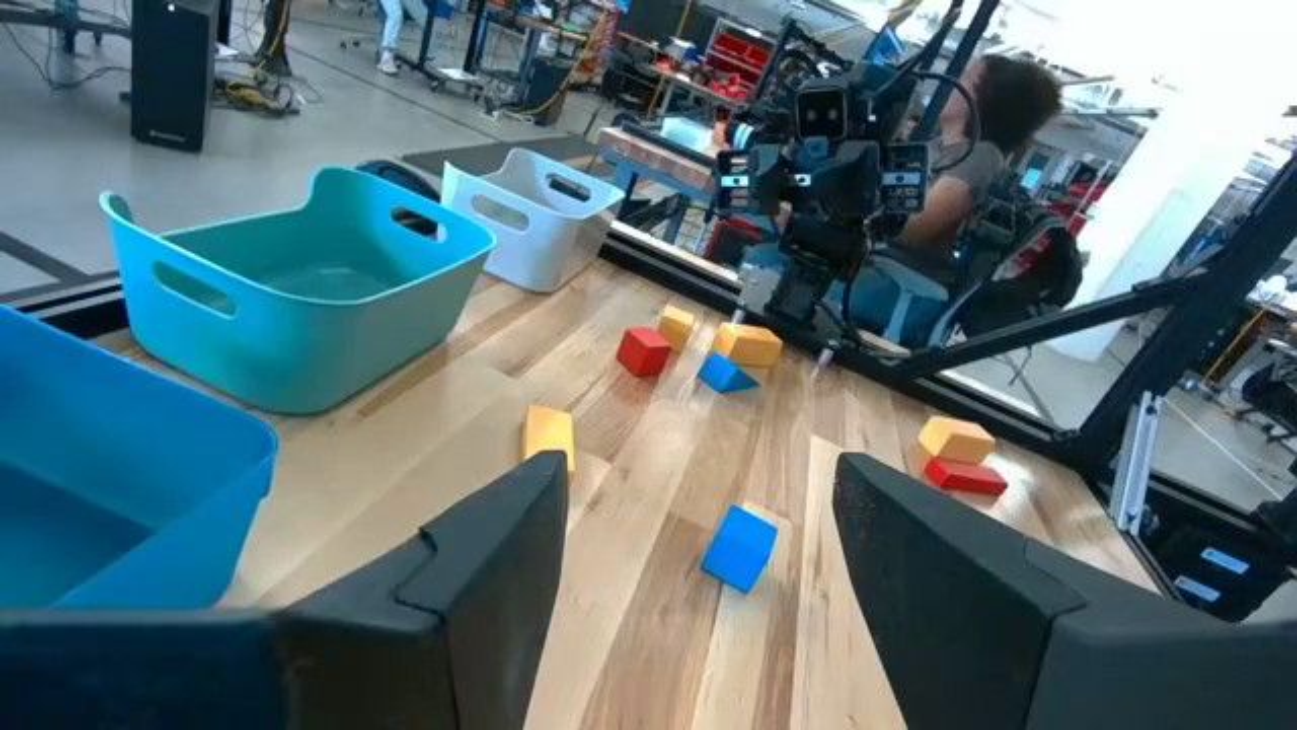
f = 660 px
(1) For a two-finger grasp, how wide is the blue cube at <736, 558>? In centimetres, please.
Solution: Looks like 3.0cm.
